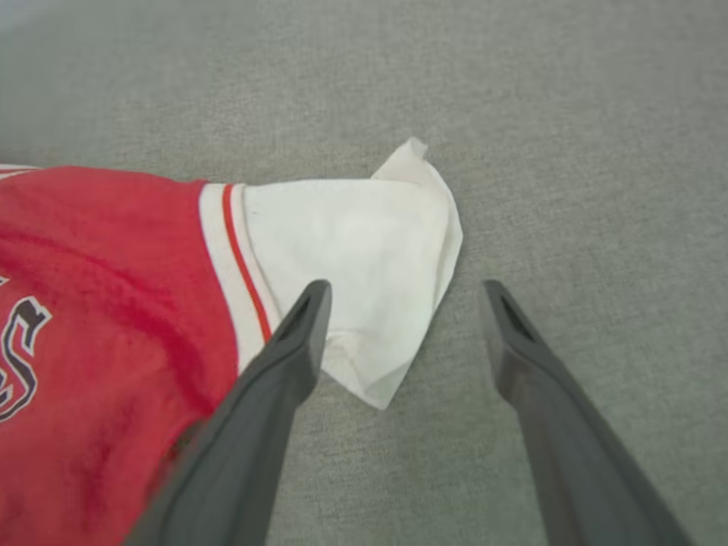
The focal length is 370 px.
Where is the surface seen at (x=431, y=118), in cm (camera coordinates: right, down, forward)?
(3.4, -7.7, 18.0)

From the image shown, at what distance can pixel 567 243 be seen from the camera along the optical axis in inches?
5.81

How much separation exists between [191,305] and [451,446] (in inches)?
4.68

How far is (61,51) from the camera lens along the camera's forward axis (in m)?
0.28

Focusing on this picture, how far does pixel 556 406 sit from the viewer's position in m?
0.07

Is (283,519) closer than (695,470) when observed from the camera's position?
No

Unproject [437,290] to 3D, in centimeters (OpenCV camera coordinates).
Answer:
(3.1, 0.7, 15.1)

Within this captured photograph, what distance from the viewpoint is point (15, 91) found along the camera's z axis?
0.905 ft

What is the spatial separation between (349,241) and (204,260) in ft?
0.20

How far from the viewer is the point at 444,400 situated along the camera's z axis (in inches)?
5.67

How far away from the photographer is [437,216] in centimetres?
15.0

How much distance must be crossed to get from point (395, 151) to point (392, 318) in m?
0.08

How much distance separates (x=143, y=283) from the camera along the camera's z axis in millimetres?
163

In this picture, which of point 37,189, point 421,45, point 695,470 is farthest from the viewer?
point 421,45

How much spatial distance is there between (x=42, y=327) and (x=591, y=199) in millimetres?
239

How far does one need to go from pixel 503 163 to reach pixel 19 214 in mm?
218

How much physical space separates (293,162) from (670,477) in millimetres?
202

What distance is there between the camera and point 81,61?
0.27m

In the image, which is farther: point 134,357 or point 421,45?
point 421,45

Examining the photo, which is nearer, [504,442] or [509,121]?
[504,442]

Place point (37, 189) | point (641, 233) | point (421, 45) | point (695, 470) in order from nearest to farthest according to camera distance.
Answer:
point (695, 470) → point (641, 233) → point (37, 189) → point (421, 45)

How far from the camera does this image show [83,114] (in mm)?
241

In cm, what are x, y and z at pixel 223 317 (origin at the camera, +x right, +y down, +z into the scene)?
(-5.7, 1.8, 15.4)
